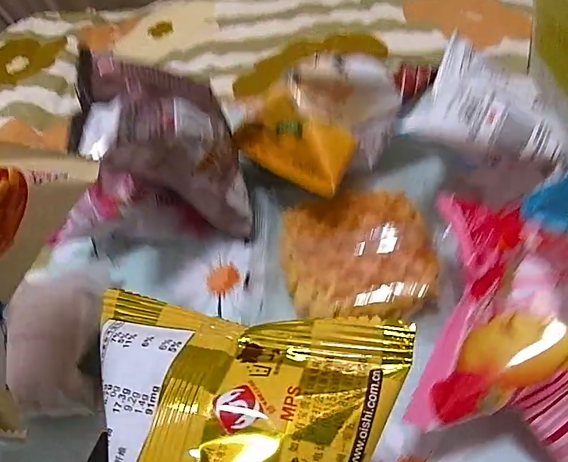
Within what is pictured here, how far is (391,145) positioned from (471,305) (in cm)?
16.4

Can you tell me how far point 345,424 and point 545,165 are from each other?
0.18 m

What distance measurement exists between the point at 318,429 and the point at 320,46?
801 mm

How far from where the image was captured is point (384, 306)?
204 millimetres

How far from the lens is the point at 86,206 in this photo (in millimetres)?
266

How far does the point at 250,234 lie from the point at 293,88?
3.76 inches

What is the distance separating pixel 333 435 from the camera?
8.1 cm

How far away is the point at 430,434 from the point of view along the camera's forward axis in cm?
17.6

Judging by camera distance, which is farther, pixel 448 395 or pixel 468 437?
pixel 468 437

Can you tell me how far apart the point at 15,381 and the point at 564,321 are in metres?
0.28

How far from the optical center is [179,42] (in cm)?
93.3

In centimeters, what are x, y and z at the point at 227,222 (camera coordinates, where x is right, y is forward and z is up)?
(-3.3, 25.1, 0.5)

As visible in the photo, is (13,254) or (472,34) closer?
(13,254)

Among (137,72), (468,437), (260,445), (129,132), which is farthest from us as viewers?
(137,72)

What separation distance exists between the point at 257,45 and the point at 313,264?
72.4 cm

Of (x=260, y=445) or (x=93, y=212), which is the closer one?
(x=260, y=445)

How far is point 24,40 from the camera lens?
3.487ft

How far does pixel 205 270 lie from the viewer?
266 millimetres

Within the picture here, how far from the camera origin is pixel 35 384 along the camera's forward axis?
200mm

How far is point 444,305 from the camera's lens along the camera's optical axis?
0.693 ft

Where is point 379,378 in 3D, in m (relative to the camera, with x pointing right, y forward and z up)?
(0.021, 0.088, -0.031)

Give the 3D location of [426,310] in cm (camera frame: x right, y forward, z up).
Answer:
(7.5, 21.1, -3.8)

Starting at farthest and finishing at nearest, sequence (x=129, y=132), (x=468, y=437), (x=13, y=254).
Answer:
(x=129, y=132) → (x=468, y=437) → (x=13, y=254)
